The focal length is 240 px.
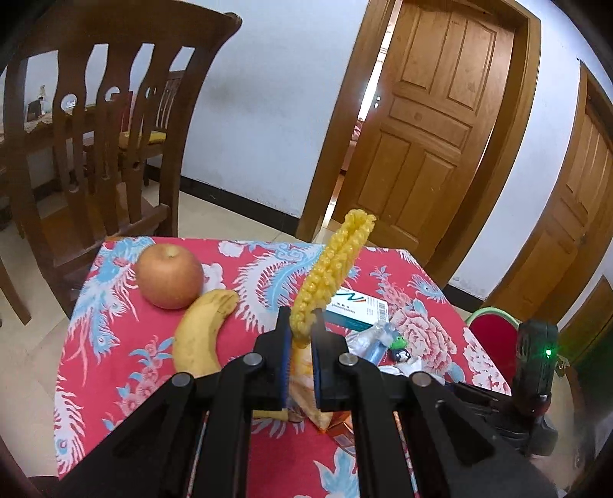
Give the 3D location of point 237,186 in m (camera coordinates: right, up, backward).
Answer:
(-0.424, 0.431, -1.431)

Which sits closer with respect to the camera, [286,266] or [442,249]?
[286,266]

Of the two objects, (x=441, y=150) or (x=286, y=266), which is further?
(x=441, y=150)

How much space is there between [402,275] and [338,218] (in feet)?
4.609

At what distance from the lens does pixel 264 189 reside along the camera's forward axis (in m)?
1.386

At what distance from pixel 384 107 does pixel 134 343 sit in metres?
1.654

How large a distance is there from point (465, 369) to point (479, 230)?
3.704 ft

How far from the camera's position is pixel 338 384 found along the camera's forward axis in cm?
6.8

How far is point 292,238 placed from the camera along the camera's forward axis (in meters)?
1.456

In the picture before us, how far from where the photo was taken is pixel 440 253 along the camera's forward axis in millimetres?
1326

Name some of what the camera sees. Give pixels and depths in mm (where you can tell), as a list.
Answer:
- apple (169, 277): 197 mm
- yellow foam net (330, 268)

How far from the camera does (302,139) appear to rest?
3.796ft

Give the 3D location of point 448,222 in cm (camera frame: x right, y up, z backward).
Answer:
(93.0, 19.7, -129.6)

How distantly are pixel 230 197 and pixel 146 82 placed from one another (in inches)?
50.48

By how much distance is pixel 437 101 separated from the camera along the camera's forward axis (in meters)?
1.042

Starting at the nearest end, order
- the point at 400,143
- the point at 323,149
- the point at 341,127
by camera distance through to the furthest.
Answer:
the point at 341,127, the point at 323,149, the point at 400,143

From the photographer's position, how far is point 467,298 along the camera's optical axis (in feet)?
4.164

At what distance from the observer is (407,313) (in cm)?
32.3
